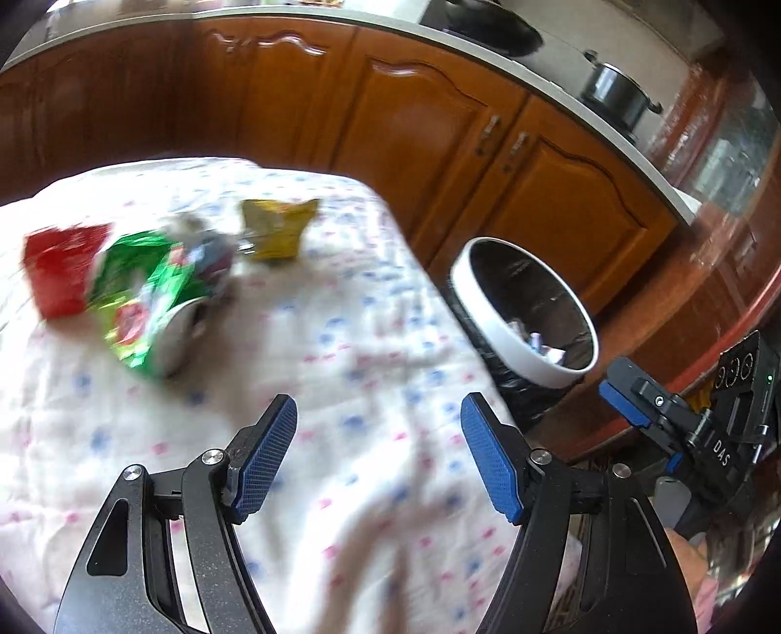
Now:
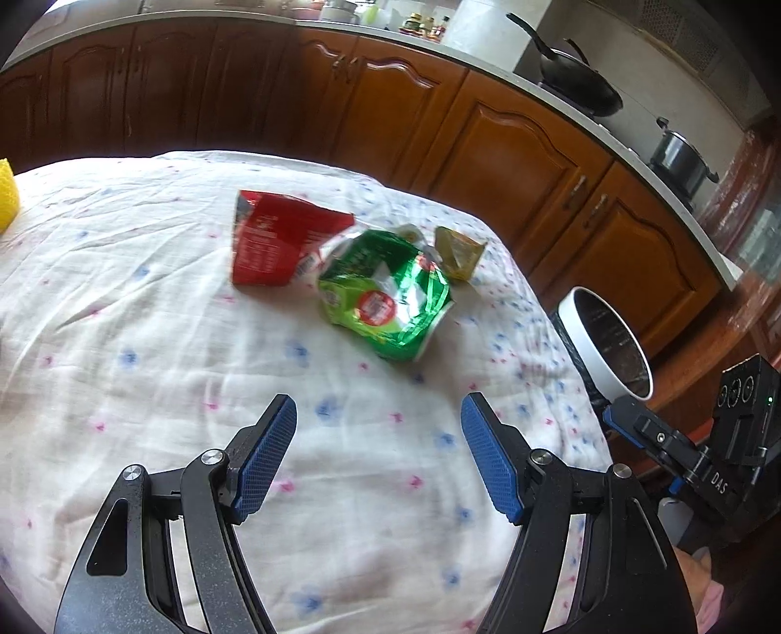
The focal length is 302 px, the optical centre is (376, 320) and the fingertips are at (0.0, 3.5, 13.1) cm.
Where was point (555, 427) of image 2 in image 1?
[413, 443]
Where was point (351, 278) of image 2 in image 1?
[111, 294]
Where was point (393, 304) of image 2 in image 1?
[146, 315]
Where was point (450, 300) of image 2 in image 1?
[190, 298]
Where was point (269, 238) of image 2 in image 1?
[40, 274]
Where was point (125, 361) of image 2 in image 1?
out of view
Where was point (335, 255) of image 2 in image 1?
[96, 274]
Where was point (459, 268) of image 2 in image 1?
[270, 245]
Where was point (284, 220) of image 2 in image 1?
[46, 254]
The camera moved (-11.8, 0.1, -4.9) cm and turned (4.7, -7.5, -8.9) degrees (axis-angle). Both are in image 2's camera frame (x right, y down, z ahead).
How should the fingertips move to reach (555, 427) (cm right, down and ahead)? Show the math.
Same point in image 1: (413, 443)
Lens distortion: too large to triangulate
Depth ≈ 20.3 cm
Right of the camera ≈ 14.6 cm
Down from the camera ≈ 8.8 cm
Offset = (right, down, depth) - fingertips = (14.6, 8.8, 20.3) - (0.0, 3.5, 13.1) = (14.6, 5.3, 7.2) cm
Between the fingers? no
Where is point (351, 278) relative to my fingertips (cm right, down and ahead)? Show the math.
Same point in image 1: (111, 294)
Lens distortion: too large to triangulate
Depth ≈ 19.4 cm
Right of the camera = (x - centre x) × depth / focal length = (351 - 376) × 19.4 / 302 = -1.6 cm
Down from the camera = (y - centre y) × depth / focal length = (278 - 320) × 19.4 / 302 = -2.7 cm
Offset = (right, down, depth) - fingertips = (-1.6, -2.7, 19.4) - (0.0, 3.5, 13.1) = (-1.6, -6.2, 6.3) cm
Between the fingers? no
